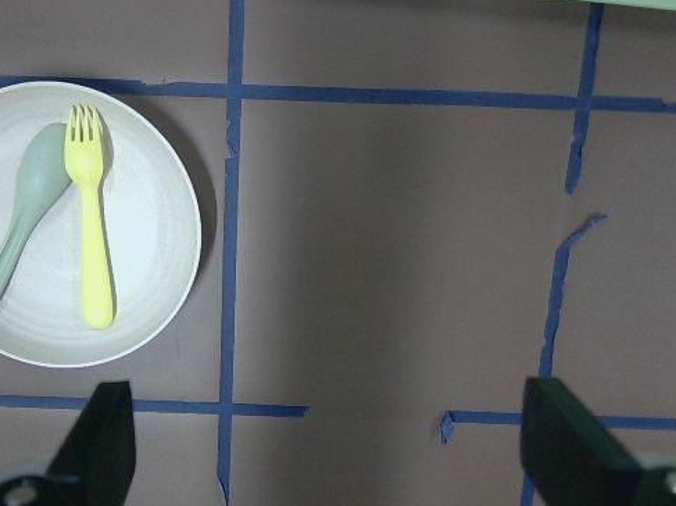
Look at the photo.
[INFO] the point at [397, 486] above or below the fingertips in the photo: below
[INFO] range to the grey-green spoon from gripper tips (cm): 34.2
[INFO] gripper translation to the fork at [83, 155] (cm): 14.9 left; 3.5 up; 28.6 forward
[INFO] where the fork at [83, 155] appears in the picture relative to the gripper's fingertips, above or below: above
